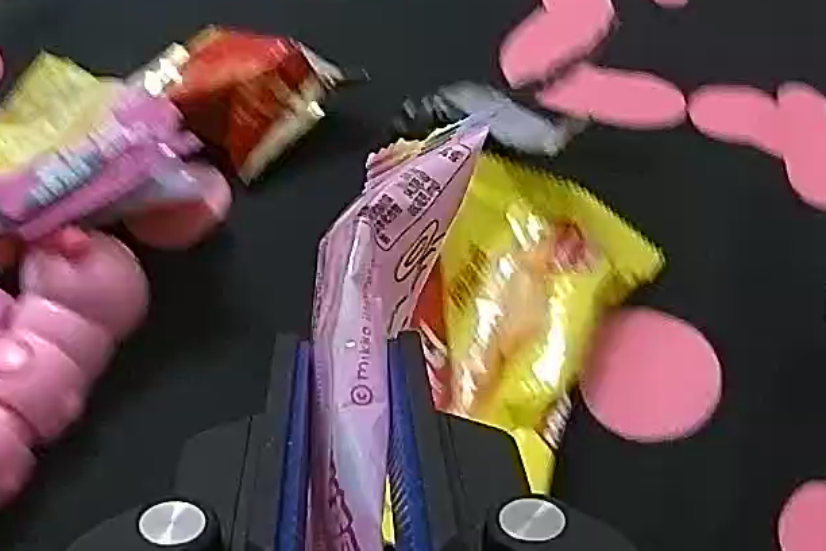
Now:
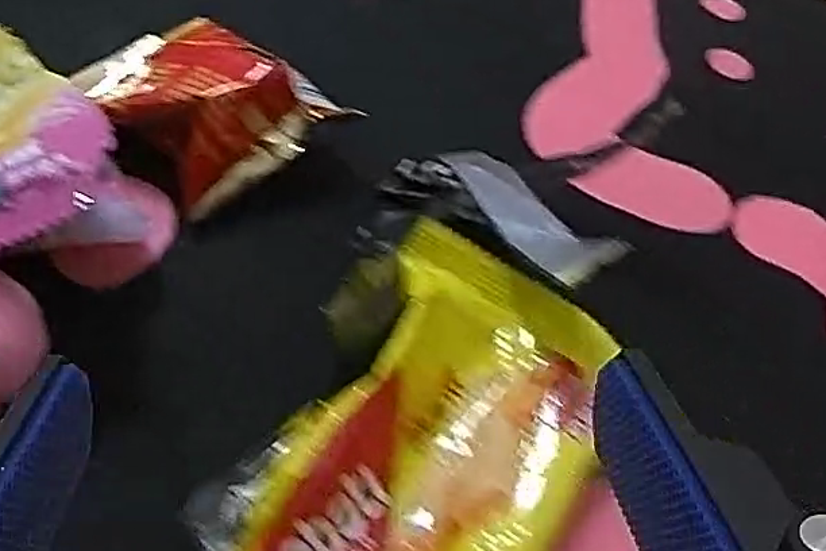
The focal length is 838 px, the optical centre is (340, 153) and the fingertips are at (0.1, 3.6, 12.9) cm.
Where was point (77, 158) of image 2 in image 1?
[156, 126]
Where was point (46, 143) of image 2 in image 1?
[126, 120]
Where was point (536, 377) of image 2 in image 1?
[545, 237]
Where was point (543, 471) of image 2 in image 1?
[565, 303]
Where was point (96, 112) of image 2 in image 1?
[158, 98]
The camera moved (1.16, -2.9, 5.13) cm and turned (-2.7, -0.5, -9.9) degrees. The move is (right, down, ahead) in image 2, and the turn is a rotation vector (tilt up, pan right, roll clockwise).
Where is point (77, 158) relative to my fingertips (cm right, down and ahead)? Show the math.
Same point in image 1: (156, 126)
Lens distortion: small
With the camera's turn undone = (156, 126) rotated by (2.7, 0.5, 9.9) degrees = (174, 56)
Parallax in y = 56 - 158 = -102 px
Pixels from centre = 56 - 153 = -97 px
Depth = (focal length * move down - pixels from centre * move ahead) / parallax = (838 * (-2.9) - (-97) * 5.13) / (-102) = (-2430.2 - (-497.61)) / (-102) = -1932.59 / (-102) = 18.9 cm
Right of the camera ~ -6.2 cm
Down from the camera ~ 0.1 cm
From the fingertips = (right, down, depth) - fingertips = (-6.2, 0.1, 18.9) - (0.1, 3.6, 12.9) = (-6.3, -3.5, 6.0) cm
Between the fingers? no
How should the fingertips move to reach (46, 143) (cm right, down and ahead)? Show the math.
Same point in image 1: (126, 120)
Lens distortion: small
With the camera's turn undone = (126, 120) rotated by (2.7, 0.5, 9.9) degrees = (145, 45)
Parallax in x = 145 - 46 = 99 px
Pixels from centre = 145 - 340 = -195 px
Depth = (focal length * move right - pixels from centre * move ahead) / parallax = (838 * 1.16 - (-195) * 5.13) / 99 = (972.08 - (-1000.35)) / 99 = 1972.43 / 99 = 19.9 cm
Right of the camera ~ -7.3 cm
Down from the camera ~ -0.2 cm
From the fingertips = (right, down, depth) - fingertips = (-7.3, -0.2, 19.9) - (0.1, 3.6, 12.9) = (-7.4, -3.8, 7.0) cm
Between the fingers? no
